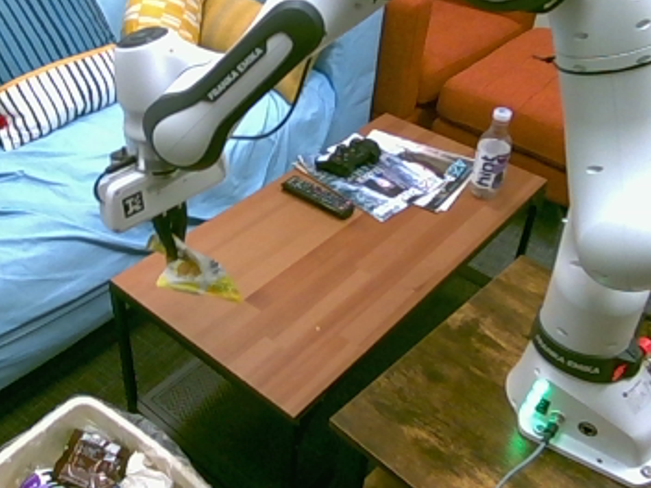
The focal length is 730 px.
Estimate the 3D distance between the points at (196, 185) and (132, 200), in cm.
10.9
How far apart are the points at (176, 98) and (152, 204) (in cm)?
22.8
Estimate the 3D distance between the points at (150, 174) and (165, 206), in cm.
6.0
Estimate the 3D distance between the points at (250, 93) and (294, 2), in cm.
10.8
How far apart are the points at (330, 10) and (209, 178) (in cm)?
37.3
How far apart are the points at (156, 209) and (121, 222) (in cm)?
5.7
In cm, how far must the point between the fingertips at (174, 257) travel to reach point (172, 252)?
2.4
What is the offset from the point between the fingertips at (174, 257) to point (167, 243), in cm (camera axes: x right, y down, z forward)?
-0.7, -2.5, -3.7
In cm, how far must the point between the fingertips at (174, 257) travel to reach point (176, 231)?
5.3
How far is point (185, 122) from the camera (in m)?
0.824
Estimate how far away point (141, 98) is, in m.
0.916
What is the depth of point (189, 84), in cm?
86.3
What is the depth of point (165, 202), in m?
1.028
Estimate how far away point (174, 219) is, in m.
1.062
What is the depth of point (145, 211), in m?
1.008
